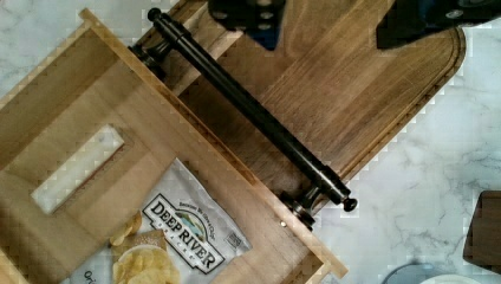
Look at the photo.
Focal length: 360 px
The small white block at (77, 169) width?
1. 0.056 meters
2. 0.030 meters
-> 2
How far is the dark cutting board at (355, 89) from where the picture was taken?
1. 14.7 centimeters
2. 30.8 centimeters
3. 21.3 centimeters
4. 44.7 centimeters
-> 4
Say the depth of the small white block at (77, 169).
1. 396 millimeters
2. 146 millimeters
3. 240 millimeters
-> 1
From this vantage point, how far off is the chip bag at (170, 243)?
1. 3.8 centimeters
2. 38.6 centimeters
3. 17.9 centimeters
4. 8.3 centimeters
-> 2
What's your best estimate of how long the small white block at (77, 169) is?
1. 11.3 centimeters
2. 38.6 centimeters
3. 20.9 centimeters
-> 1
